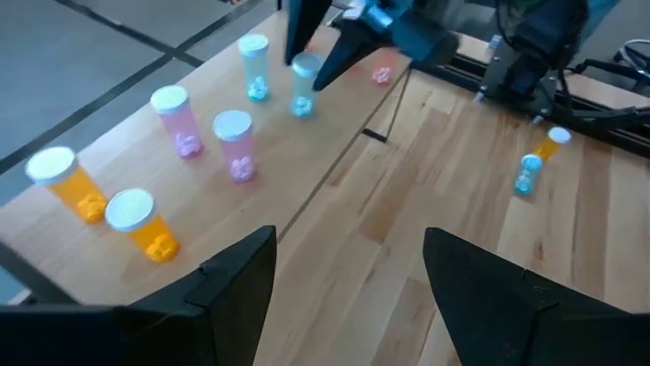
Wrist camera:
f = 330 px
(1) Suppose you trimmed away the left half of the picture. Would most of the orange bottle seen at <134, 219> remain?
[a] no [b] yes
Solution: [a] no
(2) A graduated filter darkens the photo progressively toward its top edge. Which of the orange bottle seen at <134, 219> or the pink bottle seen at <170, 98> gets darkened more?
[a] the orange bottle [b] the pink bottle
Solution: [b] the pink bottle
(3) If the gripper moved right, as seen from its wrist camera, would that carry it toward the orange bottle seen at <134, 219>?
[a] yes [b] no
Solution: [b] no
